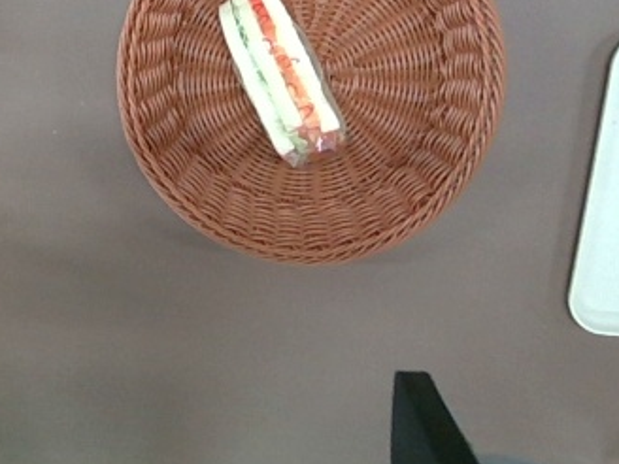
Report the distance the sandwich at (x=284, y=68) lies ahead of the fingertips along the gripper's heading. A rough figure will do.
364 mm
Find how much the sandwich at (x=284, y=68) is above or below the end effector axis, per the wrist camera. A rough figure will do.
up 48 mm
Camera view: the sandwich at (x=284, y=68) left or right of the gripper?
right
